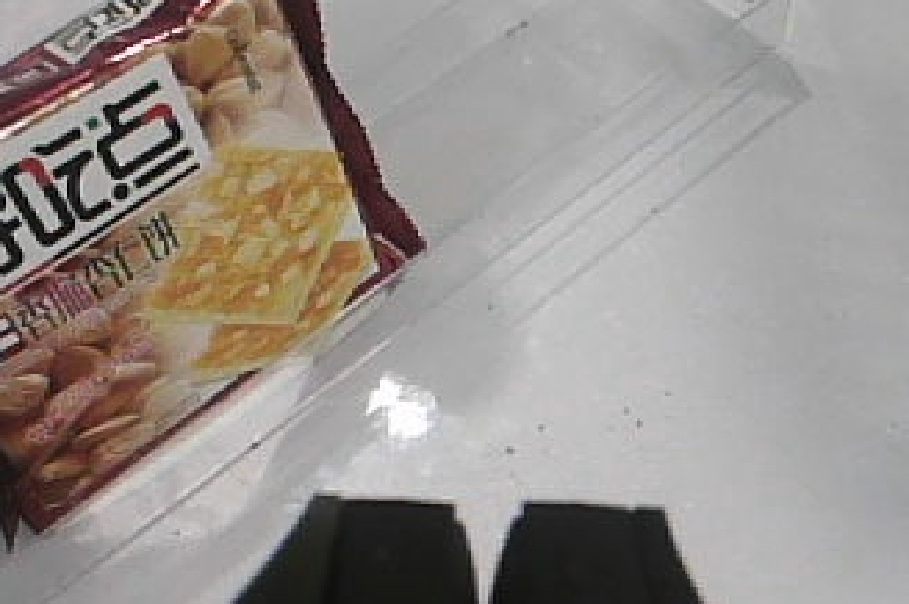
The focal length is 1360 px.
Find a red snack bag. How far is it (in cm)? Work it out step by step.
Location: (139, 214)
Endpoints: (18, 55), (237, 383)
Span in the image = √((237 - 18)² + (383 - 55)²) = 394 px
Physical span ≈ 11.1 cm
Distance from the camera = focal length × physical span / span in the image = 1360 × 11.1 / 394 = 38.3 cm
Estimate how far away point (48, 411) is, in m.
0.362
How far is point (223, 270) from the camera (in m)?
0.381
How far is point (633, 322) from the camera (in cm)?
44.1
